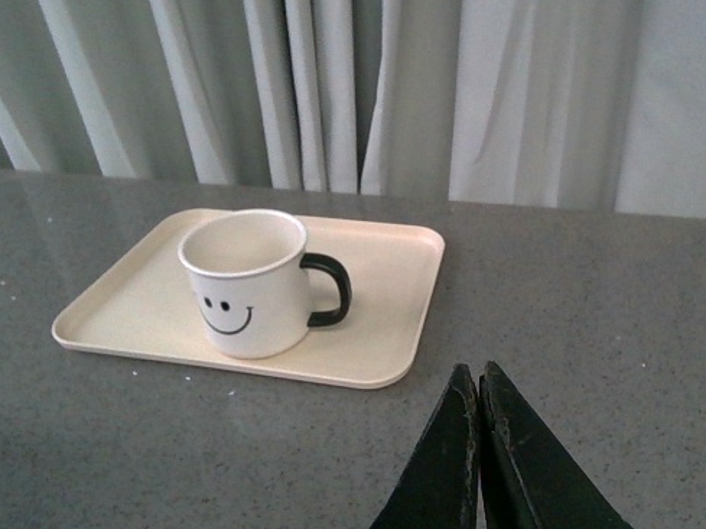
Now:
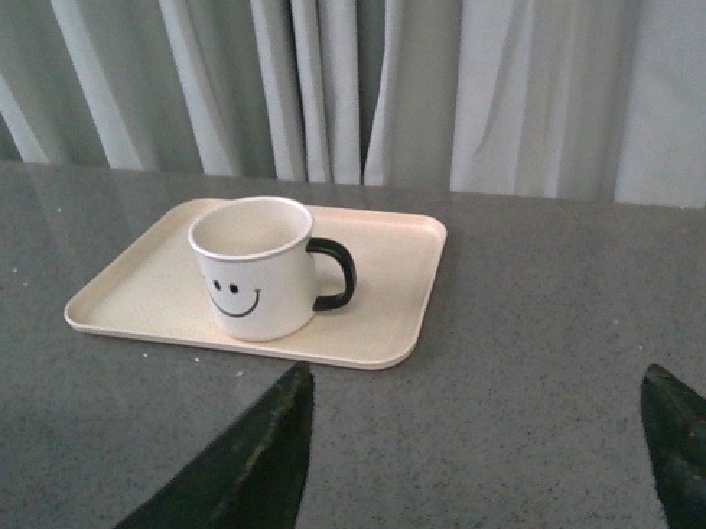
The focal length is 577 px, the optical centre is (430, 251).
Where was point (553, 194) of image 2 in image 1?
[554, 204]
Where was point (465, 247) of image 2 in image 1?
[464, 259]
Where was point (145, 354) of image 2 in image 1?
[134, 373]
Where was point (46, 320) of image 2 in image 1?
[34, 336]
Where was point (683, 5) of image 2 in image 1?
[687, 12]
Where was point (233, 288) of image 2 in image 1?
[224, 305]
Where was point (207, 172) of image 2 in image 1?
[201, 181]
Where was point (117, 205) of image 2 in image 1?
[109, 215]
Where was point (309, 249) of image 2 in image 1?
[303, 265]
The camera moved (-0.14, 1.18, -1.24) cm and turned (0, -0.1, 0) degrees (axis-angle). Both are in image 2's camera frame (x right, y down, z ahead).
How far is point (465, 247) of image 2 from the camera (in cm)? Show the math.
In image 1: (464, 259)
Lens distortion: small
Without the rotation = (464, 259) rotated by (0, 0.1, 0) degrees = (465, 259)
Parallax in y = 259 - 247 = 12 px
Pixels from centre = 259 - 251 = 8 px
Depth = (focal length · move down - pixels from centre · move ahead) / parallax = (577 · 1.18 - 8 · (-1.24)) / 12 = (680.86 - (-9.92)) / 12 = 690.78 / 12 = 57.6 cm
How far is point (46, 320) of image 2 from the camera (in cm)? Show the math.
In image 1: (34, 336)
Lens distortion: small
Without the rotation = (34, 336) rotated by (0, 0.1, 0) degrees = (35, 336)
Parallax in y = 336 - 320 = 16 px
Pixels from centre = 336 - 251 = 85 px
Depth = (focal length · move down - pixels from centre · move ahead) / parallax = (577 · 1.18 - 85 · (-1.24)) / 16 = (680.86 - (-105.4)) / 16 = 786.26 / 16 = 49.1 cm
